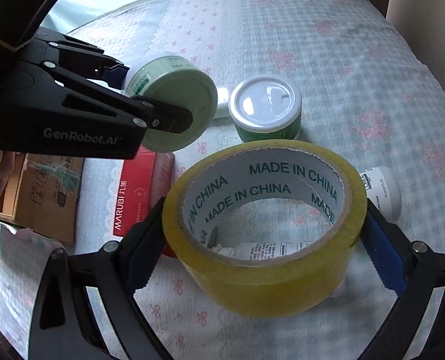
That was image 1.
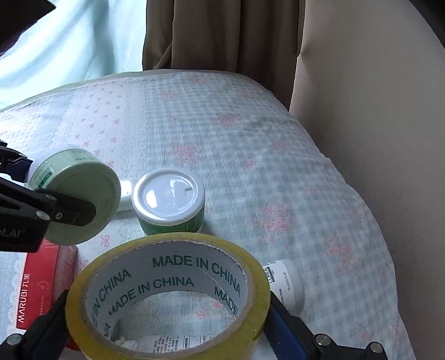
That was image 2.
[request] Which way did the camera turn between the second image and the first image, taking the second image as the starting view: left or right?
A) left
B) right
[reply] A) left
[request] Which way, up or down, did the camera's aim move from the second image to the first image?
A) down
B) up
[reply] A) down
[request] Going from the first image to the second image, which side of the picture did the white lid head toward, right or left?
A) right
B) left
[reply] B) left
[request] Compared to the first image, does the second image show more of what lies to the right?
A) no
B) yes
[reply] B) yes
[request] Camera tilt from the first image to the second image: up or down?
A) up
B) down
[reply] A) up
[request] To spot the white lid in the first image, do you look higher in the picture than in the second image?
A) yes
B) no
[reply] A) yes
